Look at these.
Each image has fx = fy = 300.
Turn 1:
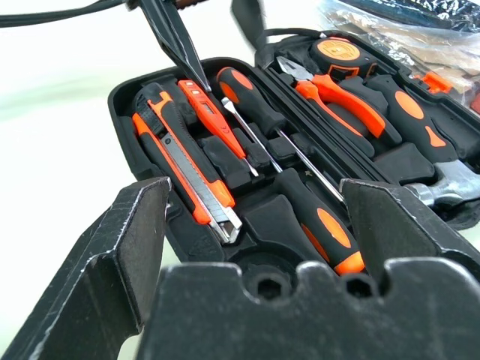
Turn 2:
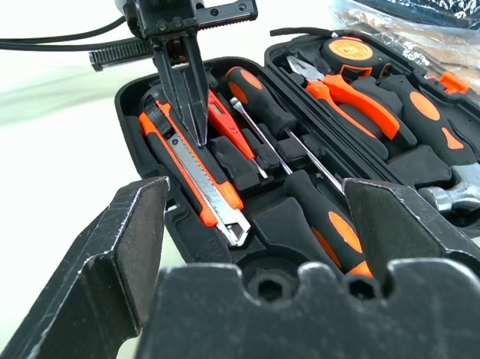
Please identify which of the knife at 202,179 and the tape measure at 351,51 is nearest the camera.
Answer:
the knife
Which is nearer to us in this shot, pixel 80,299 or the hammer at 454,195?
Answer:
pixel 80,299
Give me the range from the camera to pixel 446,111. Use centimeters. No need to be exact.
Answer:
approximately 28 cm
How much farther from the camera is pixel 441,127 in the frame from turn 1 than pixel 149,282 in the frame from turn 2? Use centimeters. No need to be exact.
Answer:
19 cm
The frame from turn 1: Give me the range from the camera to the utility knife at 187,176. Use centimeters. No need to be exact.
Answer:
approximately 21 cm
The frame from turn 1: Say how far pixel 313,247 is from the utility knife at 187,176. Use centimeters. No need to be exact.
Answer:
approximately 10 cm
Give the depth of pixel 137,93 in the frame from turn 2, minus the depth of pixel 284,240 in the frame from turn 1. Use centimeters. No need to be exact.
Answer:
7 cm
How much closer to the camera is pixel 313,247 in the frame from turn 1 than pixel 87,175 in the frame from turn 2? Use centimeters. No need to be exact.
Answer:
5 cm
